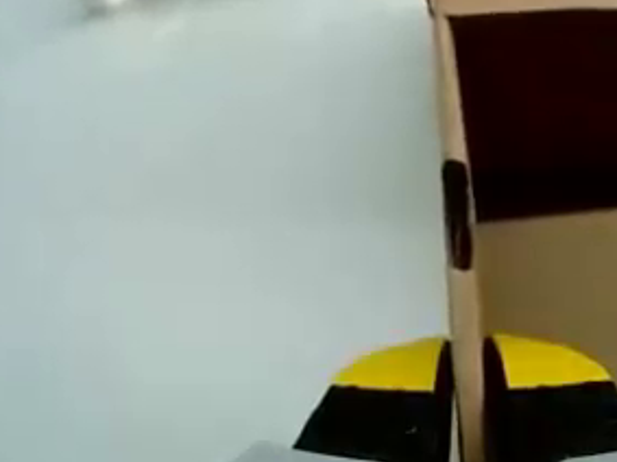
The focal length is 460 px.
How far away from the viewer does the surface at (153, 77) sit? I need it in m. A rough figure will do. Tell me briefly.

The z-distance from the camera to the surface at (153, 77) is 0.33 m.

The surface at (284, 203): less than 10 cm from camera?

no

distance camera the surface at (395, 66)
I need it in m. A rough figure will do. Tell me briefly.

From the lens, the surface at (395, 66) is about 0.26 m away.

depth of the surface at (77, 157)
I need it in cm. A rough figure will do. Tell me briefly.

Looking through the camera, the surface at (77, 157) is about 31 cm away.

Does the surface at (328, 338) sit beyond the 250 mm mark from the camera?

no

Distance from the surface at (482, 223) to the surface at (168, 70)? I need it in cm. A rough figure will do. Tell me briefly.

Between the surface at (168, 70) and the surface at (482, 223), the distance is 26 cm.

